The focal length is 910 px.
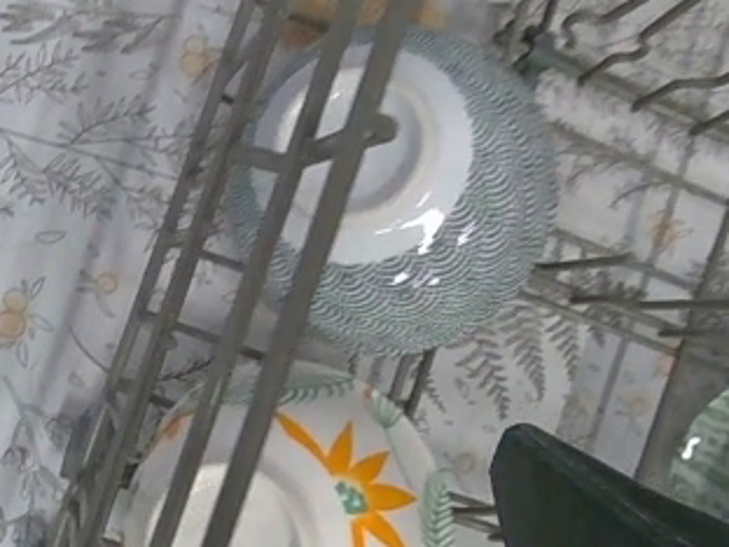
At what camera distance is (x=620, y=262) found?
432 mm

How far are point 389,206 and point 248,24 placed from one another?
0.143m

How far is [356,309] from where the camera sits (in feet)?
0.950

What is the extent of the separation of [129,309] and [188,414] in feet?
0.307

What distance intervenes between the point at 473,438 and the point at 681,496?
10.0cm

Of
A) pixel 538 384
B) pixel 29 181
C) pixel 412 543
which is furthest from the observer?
pixel 538 384

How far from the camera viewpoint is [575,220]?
428 mm

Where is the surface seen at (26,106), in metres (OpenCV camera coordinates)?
(-0.135, -0.067, 0.354)

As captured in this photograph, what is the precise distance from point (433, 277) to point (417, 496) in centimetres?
7.0

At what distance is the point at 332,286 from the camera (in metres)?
0.286

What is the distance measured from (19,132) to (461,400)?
0.221m

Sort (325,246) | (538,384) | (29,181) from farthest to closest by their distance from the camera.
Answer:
(538,384)
(29,181)
(325,246)

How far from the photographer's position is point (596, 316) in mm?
431

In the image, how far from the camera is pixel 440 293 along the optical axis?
28.8cm

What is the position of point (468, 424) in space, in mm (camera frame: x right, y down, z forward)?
(45, 68, 412)

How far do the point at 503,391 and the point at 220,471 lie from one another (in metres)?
0.183

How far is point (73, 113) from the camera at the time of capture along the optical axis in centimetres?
36.0

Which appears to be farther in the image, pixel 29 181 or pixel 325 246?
pixel 29 181

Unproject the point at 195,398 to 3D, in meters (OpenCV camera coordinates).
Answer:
(-0.057, 0.042, 0.299)

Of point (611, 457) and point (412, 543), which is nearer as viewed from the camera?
point (412, 543)

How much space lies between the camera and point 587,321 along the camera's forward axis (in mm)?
430

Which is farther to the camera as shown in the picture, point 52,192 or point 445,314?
point 52,192

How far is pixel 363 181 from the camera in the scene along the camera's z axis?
273 mm
